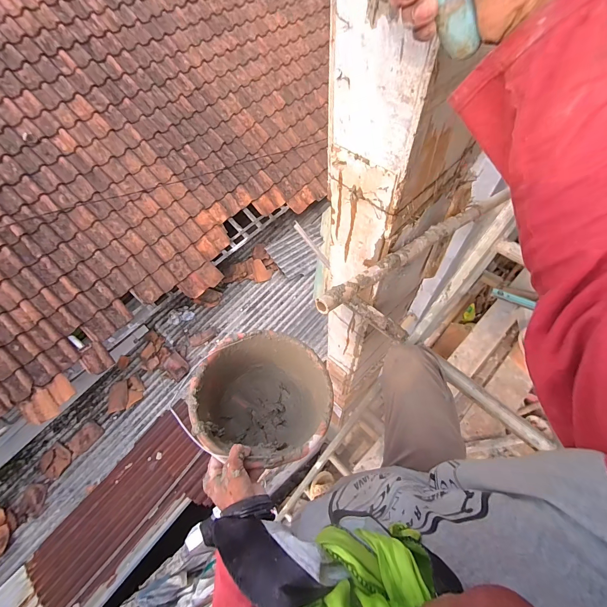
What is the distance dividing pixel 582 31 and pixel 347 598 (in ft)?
1.29

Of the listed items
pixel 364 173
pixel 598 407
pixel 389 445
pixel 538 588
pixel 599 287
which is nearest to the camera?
pixel 538 588

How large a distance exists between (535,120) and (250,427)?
2.168 feet

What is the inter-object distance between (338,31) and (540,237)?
41.5cm

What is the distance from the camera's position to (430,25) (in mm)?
258

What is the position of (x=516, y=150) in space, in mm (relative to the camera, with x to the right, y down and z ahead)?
(192, -138, 274)

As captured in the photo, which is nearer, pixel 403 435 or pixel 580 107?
pixel 580 107

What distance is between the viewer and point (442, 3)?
0.806ft

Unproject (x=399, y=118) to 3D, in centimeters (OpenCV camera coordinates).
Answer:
(14.8, -28.4, 46.7)

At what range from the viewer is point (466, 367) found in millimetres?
2145

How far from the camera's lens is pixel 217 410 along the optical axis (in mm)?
662

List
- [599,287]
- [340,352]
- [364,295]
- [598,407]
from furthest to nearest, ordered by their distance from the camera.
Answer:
[340,352] → [364,295] → [599,287] → [598,407]

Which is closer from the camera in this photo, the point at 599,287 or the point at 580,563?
the point at 580,563

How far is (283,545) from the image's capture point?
16.6cm

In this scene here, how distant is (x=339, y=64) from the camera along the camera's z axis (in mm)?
482

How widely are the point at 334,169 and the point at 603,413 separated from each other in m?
0.58

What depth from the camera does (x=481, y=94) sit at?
279 millimetres

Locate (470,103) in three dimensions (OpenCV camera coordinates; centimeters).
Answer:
(16.0, -19.1, 29.0)

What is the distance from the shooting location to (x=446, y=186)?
0.76 meters

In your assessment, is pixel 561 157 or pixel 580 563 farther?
pixel 561 157

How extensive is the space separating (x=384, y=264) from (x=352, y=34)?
15.49 inches

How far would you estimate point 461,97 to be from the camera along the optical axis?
0.29m

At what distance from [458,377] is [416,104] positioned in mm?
596
